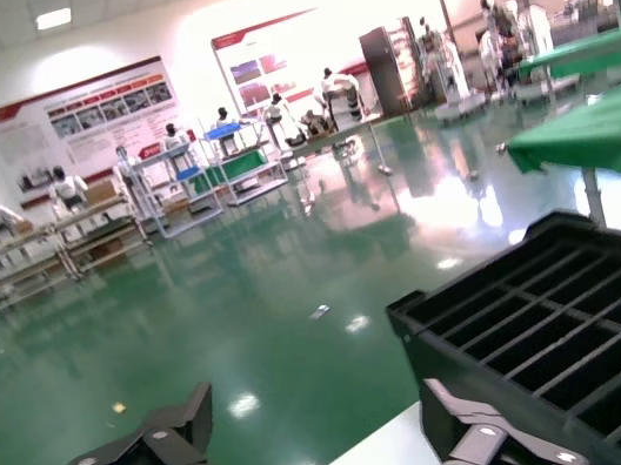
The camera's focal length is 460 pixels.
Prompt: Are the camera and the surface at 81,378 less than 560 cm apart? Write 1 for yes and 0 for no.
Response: 1

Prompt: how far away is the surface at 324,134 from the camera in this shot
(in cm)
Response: 491.9 cm.

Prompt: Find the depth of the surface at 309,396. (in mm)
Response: 2107 mm.

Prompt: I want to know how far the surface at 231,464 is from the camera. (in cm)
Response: 188.4 cm.

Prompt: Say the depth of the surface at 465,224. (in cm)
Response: 320.6 cm.

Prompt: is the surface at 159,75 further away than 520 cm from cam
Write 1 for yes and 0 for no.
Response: 1

